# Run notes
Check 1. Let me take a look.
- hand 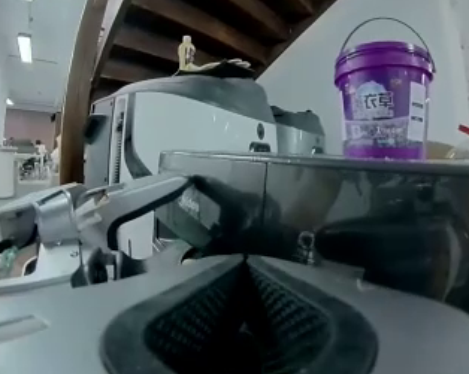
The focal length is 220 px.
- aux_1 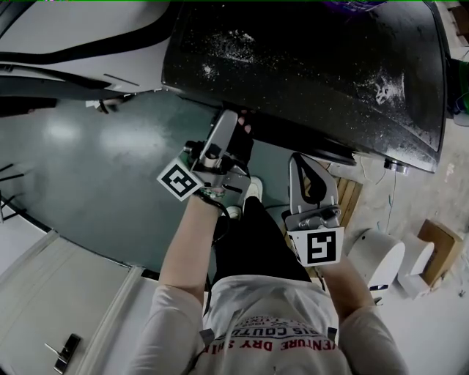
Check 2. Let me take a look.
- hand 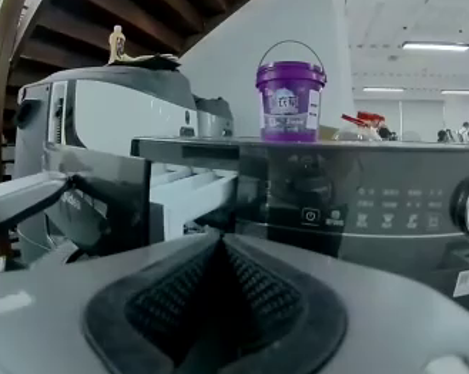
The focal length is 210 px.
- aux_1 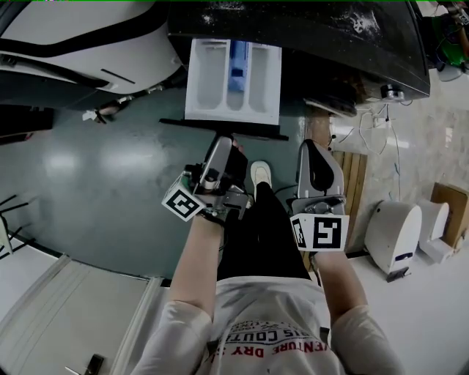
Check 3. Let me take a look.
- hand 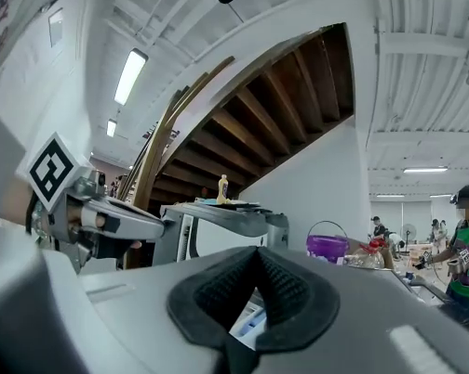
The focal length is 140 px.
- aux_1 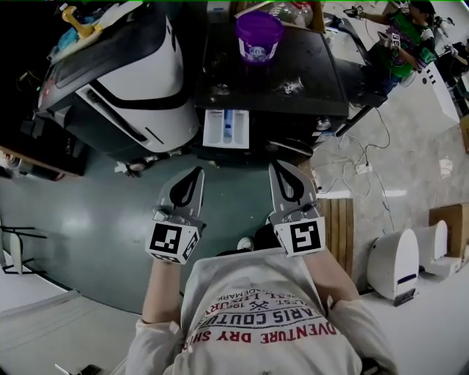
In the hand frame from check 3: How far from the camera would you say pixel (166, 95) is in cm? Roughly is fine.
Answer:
The camera sees pixel (166, 95) at a depth of 183 centimeters.
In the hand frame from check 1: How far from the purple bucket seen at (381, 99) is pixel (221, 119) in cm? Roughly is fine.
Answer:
Straight-line distance, pixel (221, 119) to the purple bucket seen at (381, 99): 38 centimeters.
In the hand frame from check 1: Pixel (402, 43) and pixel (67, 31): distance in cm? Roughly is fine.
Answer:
In the real scene, pixel (402, 43) and pixel (67, 31) are separated by 408 centimeters, point to point.
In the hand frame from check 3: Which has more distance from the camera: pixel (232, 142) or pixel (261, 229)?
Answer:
Between pixel (261, 229) and pixel (232, 142), the one lying at greater depth is pixel (232, 142).
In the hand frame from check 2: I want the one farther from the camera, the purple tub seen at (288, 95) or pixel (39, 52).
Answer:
Between the purple tub seen at (288, 95) and pixel (39, 52), the object deeper in the scene is pixel (39, 52).
